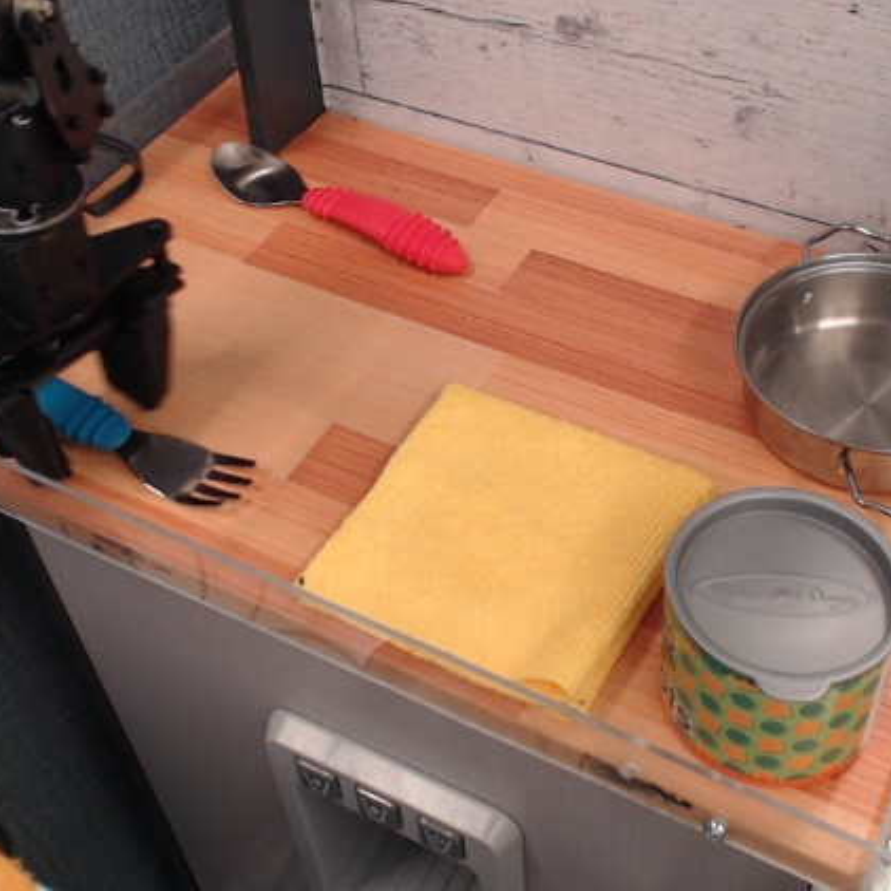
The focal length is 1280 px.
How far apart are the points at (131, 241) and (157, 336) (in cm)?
3.6
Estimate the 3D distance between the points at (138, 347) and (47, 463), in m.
0.052
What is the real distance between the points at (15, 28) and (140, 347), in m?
0.142
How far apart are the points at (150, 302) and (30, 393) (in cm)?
5.4
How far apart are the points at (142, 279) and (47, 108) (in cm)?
10.0
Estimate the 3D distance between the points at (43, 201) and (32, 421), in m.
0.082
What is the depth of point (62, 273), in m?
0.418
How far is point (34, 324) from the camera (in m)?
0.419
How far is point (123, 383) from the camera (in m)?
0.490
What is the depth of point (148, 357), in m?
0.469
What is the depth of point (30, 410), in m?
0.430
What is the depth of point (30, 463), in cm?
44.3
